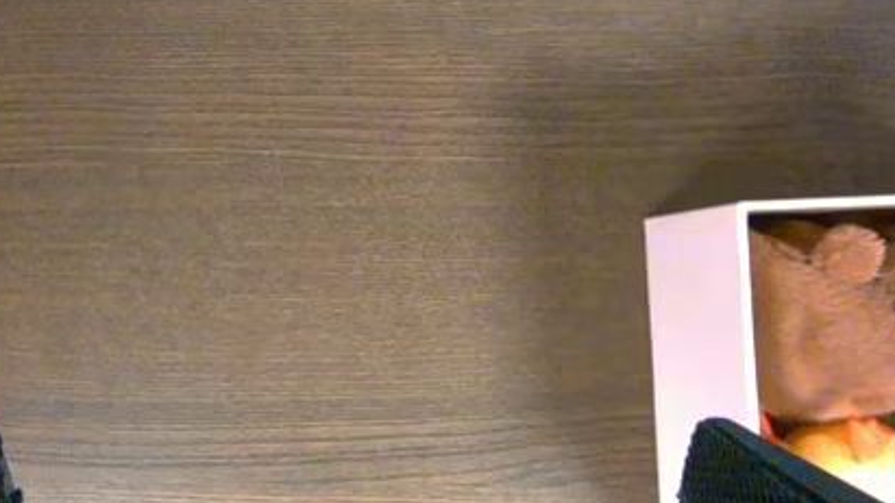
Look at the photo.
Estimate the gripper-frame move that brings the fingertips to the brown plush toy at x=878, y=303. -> 20.8 cm right; 8.4 cm down; 16.4 cm forward
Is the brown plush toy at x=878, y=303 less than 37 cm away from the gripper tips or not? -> yes
